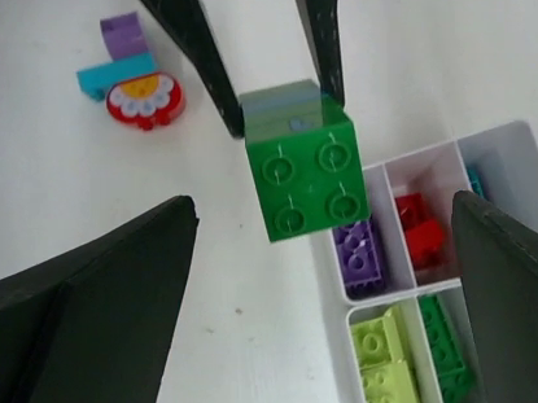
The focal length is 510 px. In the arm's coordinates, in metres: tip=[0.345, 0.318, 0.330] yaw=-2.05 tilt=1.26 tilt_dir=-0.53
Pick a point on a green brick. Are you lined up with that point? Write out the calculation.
Green brick: pixel (302, 148)
Going straight down, the gripper lands at: (322, 207)
Error right in the picture ≈ -0.006 m
Error up in the picture ≈ 0.015 m
Picture right, in the arm's axes = (cos(yaw), sin(yaw)) = (cos(-2.05), sin(-2.05)) = (-0.461, -0.887)
Picture up, in the arm's axes = (-sin(yaw), cos(yaw)) = (0.887, -0.461)
Move = error right · picture right + error up · picture up = -0.006 · (-0.461, -0.887) + 0.015 · (0.887, -0.461) = (0.016, -0.002) m
New position = tip + move = (0.345, 0.318) + (0.016, -0.002) = (0.361, 0.316) m
Length of the move = √(0.016² + (-0.002)²) = 0.016 m
Lined up (within 0.02 m)? 0.016 < 0.02, so yes
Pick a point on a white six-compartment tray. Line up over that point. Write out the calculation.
White six-compartment tray: pixel (503, 156)
Going straight down, the gripper lands at: (322, 207)
Error right in the picture ≈ 0.157 m
Error up in the picture ≈ 0.094 m
Picture right, in the arm's axes = (cos(yaw), sin(yaw)) = (cos(-2.05), sin(-2.05)) = (-0.461, -0.887)
Picture up, in the arm's axes = (-sin(yaw), cos(yaw)) = (0.887, -0.461)
Move = error right · picture right + error up · picture up = 0.157 · (-0.461, -0.887) + 0.094 · (0.887, -0.461) = (0.011, -0.183) m
New position = tip + move = (0.345, 0.318) + (0.011, -0.183) = (0.356, 0.135) m
Length of the move = √(0.011² + (-0.183)²) = 0.183 m
Lined up before the move (within 0.02 m)? 0.183 ≥ 0.02, so no
